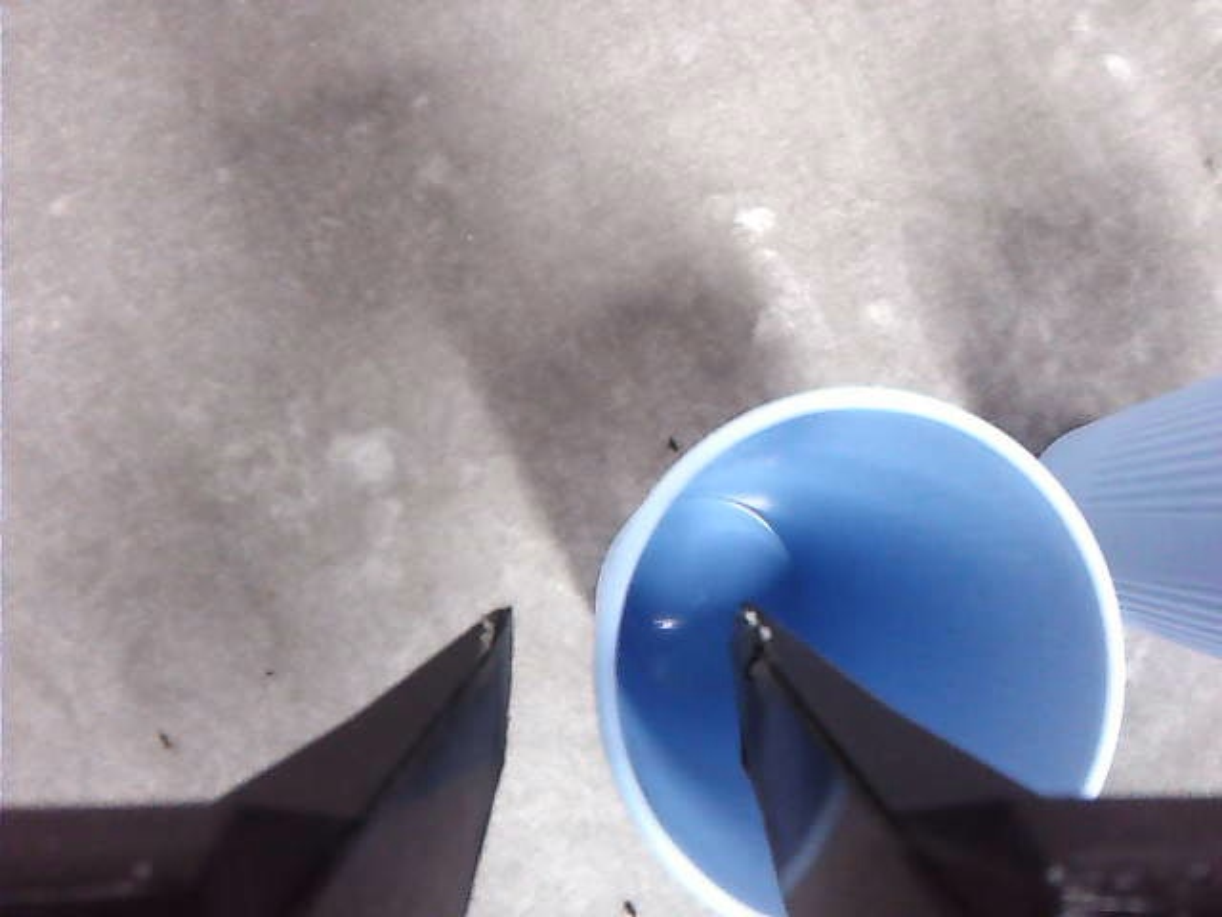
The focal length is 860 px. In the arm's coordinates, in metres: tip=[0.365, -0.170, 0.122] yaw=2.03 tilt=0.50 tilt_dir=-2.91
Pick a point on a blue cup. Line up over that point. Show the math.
Blue cup: at (875, 516)
Where the gripper would land: (632, 668)
Gap right in the picture ≈ 0.059 m
Gap up in the picture ≈ 0.024 m
Picture right, in the arm's axes = (cos(yaw), sin(yaw)) = (cos(2.03), sin(2.03)) = (-0.443, 0.896)
Picture up, in the arm's axes = (-sin(yaw), cos(yaw)) = (-0.896, -0.443)
Move = gap right · picture right + gap up · picture up = 0.059 · (-0.443, 0.896) + 0.024 · (-0.896, -0.443) = (-0.048, 0.042) m
Goal = tip + move = (0.365, -0.170) + (-0.048, 0.042) = (0.317, -0.128) m
Distance to move = √((-0.048)² + 0.042²) = 0.064 m
Lined up already (within 0.02 m)? 0.064 ≥ 0.02, so no
